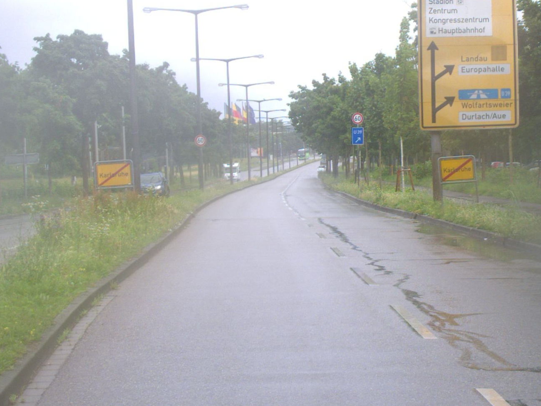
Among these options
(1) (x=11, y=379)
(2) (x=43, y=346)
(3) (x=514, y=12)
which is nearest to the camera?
(1) (x=11, y=379)

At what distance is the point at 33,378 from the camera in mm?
9883

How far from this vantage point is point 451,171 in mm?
38484

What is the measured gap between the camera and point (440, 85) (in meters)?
43.6

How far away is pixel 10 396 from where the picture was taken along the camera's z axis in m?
8.83

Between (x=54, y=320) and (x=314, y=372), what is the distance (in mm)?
2811

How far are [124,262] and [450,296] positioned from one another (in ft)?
66.2

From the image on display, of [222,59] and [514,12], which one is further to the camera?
[514,12]

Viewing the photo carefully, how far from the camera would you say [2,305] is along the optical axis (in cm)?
1354

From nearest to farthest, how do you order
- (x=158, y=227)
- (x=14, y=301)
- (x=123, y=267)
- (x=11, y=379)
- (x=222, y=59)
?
(x=11, y=379)
(x=14, y=301)
(x=123, y=267)
(x=158, y=227)
(x=222, y=59)

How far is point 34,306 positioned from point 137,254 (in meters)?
8.31

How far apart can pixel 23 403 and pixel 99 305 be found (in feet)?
19.3

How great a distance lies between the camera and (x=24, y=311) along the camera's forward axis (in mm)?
13029

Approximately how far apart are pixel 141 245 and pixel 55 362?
1237 centimetres

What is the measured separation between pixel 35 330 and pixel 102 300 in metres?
4.36

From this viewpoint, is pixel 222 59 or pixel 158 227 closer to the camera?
pixel 158 227

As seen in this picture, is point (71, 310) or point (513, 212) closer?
point (71, 310)

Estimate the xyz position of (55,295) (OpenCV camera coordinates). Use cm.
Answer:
(-217, 93, 1448)

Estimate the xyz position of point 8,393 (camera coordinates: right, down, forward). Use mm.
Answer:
(-1626, 1175, 8895)

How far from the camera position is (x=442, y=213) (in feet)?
128

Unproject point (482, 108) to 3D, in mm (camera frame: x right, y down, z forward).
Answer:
(6449, -2856, 43408)

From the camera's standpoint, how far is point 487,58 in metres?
43.4

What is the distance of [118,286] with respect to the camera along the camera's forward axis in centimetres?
1760
